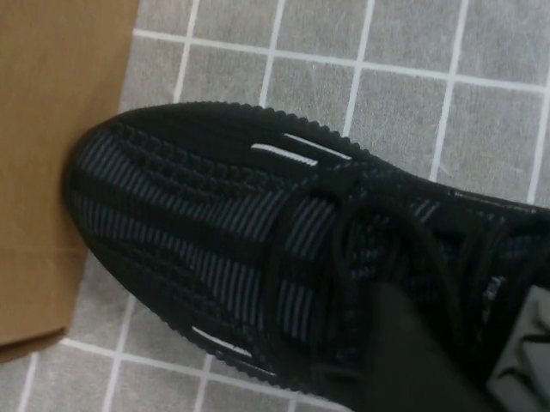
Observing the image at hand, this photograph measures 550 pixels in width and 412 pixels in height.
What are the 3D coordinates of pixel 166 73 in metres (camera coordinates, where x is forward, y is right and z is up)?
(0.244, -0.049, 0.066)

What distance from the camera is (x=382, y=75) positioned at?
225mm

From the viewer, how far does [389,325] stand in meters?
0.081

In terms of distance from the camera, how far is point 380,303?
0.302 ft

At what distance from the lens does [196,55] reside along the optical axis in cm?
24.2

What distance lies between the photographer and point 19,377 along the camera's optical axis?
246mm

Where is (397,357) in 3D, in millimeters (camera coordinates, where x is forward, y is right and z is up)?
(66, 16, -18)

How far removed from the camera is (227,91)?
0.782ft

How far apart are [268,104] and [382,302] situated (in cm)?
15.9

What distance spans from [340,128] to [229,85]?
55 mm

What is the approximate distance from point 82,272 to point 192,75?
0.108 meters

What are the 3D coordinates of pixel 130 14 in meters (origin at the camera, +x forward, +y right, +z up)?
(0.248, -0.067, 0.094)

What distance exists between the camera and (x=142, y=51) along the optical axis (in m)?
0.247

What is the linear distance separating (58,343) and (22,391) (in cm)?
2.7

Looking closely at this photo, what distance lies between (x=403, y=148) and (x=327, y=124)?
0.035m

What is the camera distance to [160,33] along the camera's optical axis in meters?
0.246

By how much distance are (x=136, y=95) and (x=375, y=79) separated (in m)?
0.111

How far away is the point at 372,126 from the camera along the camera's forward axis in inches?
8.83
